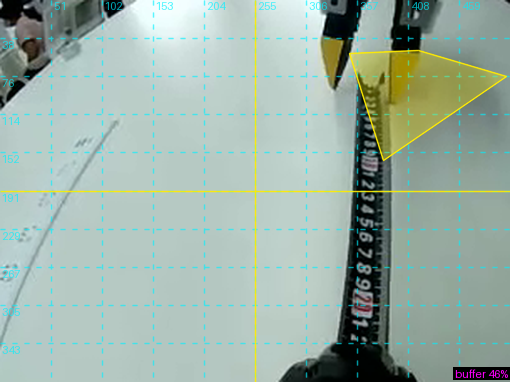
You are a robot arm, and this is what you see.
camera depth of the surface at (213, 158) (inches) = 11.2
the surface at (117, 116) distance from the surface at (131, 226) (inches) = 8.1
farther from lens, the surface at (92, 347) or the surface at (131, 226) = surface at (131, 226)
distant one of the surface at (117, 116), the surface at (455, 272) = surface at (117, 116)
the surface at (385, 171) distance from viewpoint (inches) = 8.8
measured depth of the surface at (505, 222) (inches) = 6.9
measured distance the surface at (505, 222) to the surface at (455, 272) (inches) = 2.1
